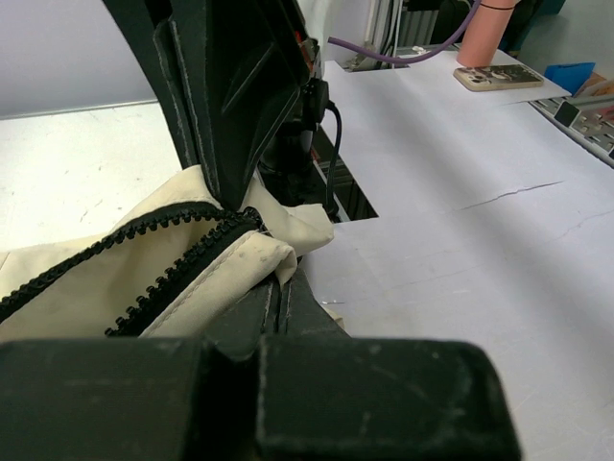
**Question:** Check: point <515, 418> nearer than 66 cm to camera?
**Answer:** Yes

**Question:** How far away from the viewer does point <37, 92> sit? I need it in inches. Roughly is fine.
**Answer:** 22 in

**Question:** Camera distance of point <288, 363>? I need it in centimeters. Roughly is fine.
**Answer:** 3 cm

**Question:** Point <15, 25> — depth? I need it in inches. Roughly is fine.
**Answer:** 20 in

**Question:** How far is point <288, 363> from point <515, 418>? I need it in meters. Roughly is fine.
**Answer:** 0.32 m

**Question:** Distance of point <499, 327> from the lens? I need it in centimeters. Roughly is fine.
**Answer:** 33 cm

